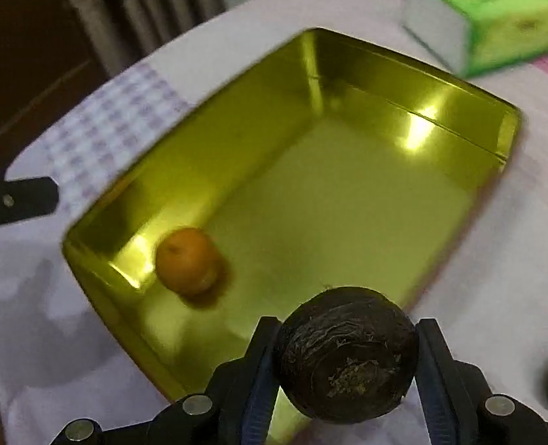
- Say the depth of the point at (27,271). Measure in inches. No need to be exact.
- Approximately 11in.
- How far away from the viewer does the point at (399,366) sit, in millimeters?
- Around 101mm.
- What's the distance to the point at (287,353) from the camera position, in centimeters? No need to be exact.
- Estimated at 10cm.
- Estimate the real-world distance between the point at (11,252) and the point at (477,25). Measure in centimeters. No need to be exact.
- Roughly 41cm in a straight line.
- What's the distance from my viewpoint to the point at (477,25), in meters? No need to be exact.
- The depth is 0.24m.
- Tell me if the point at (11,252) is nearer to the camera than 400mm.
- yes
